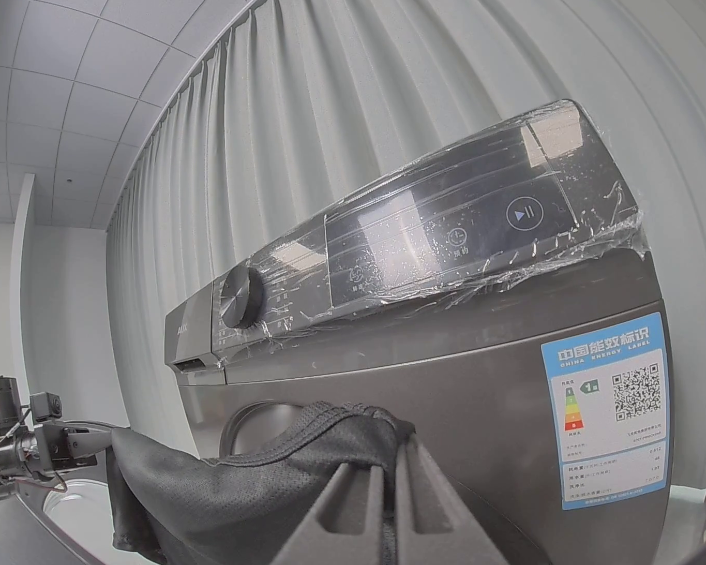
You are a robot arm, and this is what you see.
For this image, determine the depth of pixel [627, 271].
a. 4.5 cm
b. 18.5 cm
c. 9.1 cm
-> c
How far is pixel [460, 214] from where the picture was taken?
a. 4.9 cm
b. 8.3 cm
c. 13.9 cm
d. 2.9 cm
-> c
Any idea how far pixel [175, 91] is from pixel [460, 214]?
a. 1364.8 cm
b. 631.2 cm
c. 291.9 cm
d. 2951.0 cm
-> c
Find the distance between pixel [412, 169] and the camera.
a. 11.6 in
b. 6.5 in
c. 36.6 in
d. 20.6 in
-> b
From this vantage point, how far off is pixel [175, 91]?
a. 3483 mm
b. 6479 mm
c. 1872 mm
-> c
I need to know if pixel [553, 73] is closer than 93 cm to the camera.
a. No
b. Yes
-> b
